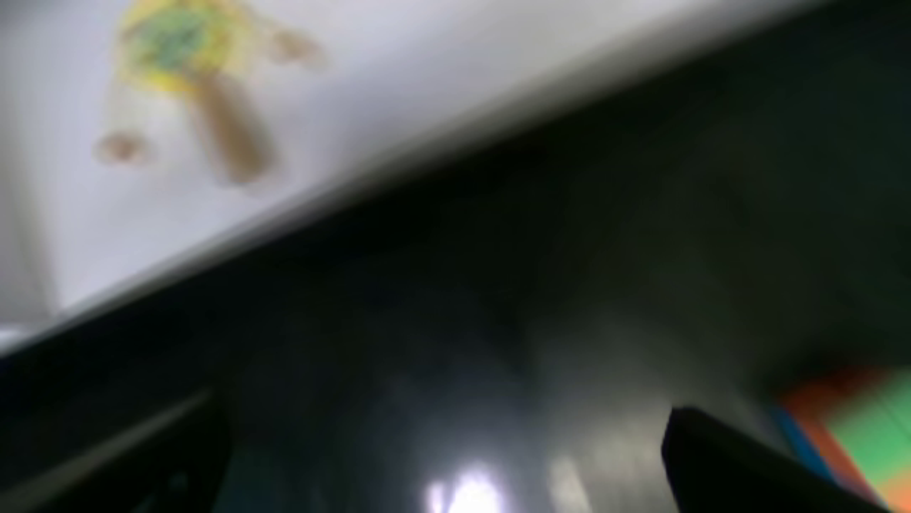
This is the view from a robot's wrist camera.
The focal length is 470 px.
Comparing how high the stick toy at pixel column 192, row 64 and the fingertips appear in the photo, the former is higher.
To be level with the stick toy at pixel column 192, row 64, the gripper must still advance 12.6 centimetres.
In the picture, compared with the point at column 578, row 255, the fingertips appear lower.
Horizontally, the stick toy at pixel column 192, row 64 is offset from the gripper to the left.
